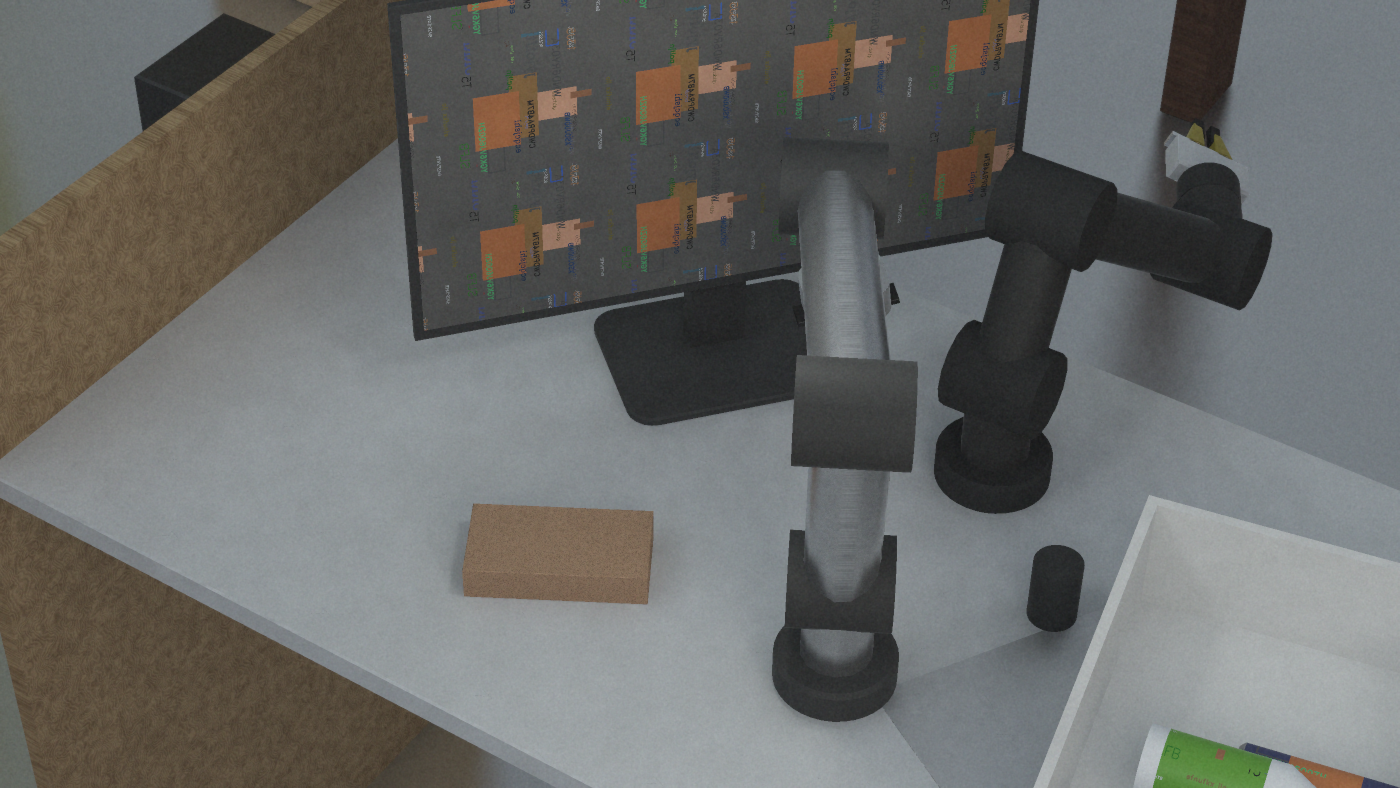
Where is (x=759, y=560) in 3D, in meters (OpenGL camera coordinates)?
(0.054, -0.150, -2.408)

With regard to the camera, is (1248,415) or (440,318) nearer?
(440,318)

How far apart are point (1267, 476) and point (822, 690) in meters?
0.526

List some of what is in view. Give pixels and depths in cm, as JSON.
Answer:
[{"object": "monitor", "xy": [681, 164], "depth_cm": 244.5}]

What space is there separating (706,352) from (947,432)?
0.265 m

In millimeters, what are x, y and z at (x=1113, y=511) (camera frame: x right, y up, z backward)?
(381, -108, -2460)

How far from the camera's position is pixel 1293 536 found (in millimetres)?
2266

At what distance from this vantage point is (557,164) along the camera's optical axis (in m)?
2.403

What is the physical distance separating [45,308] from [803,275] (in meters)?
0.764

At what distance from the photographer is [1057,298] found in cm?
236.5

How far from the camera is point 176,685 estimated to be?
114.55 inches

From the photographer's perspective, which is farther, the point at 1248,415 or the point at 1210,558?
the point at 1248,415

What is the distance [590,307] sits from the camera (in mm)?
2526

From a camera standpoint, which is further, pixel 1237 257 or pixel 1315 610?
pixel 1237 257

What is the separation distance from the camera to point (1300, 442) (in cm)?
389.0

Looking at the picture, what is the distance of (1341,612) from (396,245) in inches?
40.51

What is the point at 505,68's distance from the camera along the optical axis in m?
2.318

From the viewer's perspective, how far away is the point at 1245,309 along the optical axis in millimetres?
4114
